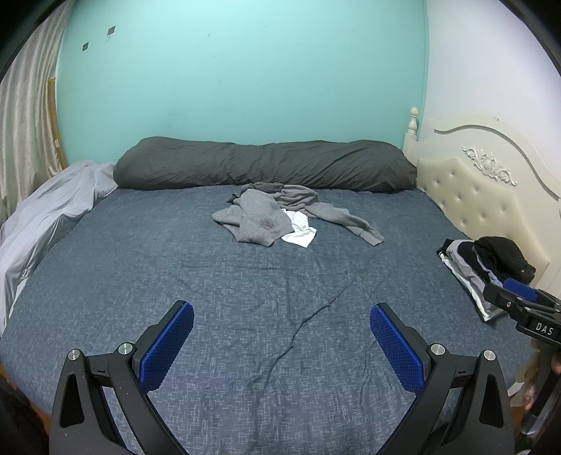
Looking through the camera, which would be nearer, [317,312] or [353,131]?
[317,312]

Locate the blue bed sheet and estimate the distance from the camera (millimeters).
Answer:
(245, 298), 543 millimeters

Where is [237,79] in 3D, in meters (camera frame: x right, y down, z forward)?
(-0.265, -0.949, 1.019)

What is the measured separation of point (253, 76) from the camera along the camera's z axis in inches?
40.01

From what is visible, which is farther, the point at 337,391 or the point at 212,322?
the point at 212,322

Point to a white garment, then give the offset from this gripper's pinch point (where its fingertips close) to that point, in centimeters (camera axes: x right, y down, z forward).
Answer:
(298, 231), offset (6.1, -6.0, 66.8)

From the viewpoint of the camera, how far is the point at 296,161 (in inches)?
43.36

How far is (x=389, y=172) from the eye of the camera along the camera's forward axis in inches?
43.14

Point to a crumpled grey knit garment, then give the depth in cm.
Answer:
(259, 219), 75.6 cm

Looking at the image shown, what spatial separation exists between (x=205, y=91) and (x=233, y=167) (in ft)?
1.893

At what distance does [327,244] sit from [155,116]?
1.305 m

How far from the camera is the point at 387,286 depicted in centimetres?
60.7

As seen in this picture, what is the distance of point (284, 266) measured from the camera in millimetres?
655

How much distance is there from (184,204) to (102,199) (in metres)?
0.574

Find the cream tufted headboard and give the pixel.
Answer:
[480,196]

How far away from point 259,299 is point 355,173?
0.882 meters

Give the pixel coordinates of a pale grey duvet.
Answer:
[49, 214]

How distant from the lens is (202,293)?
0.532 meters

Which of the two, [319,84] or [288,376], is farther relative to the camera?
[319,84]

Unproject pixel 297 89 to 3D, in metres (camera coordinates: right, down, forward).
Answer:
(0.094, -0.901, 1.086)

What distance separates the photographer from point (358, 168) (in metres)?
1.098

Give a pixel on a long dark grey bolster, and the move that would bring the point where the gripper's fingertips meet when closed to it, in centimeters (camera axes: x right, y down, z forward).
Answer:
[263,165], offset (-9.5, -41.3, 94.0)

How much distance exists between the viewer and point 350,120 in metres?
1.202
